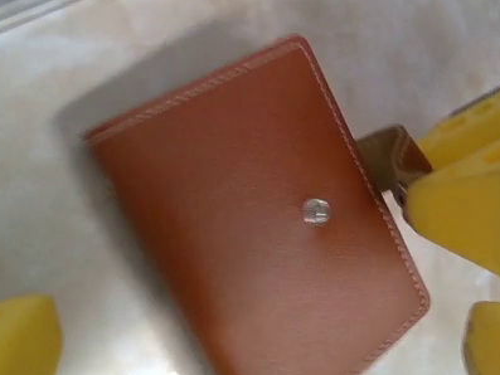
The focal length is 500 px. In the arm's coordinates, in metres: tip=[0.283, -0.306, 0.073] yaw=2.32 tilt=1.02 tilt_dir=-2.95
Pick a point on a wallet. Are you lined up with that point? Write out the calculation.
Wallet: at (246, 185)
Where the gripper would land if lowered vertically: (123, 321)
Gap right in the picture ≈ 0.023 m
Gap up in the picture ≈ 0.038 m
Picture right, in the arm's axes = (cos(yaw), sin(yaw)) = (cos(2.32), sin(2.32)) = (-0.681, 0.732)
Picture up, in the arm's axes = (-sin(yaw), cos(yaw)) = (-0.732, -0.681)
Move = gap right * picture right + gap up * picture up = 0.023 * (-0.681, 0.732) + 0.038 * (-0.732, -0.681) = (-0.043, -0.009) m
Goal = tip + move = (0.283, -0.306) + (-0.043, -0.009) = (0.240, -0.315) m
Length of the move = sqrt((-0.043)^2 + (-0.009)^2) = 0.044 m
Lined up (within 0.02 m)? 0.044 >= 0.02, so no
